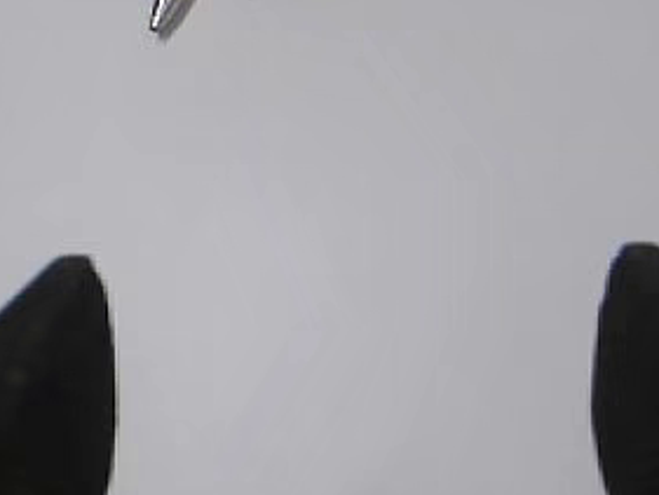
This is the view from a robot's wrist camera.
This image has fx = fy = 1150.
Depth of the spot at pixel 437,231 from the viewer in inches?

Approx. 14.2 in.

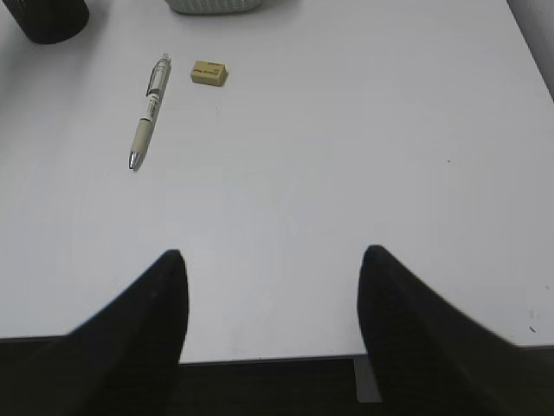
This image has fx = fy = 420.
Depth of the spot at pixel 93,73 from the viewer in inches?

Approx. 17.9 in.

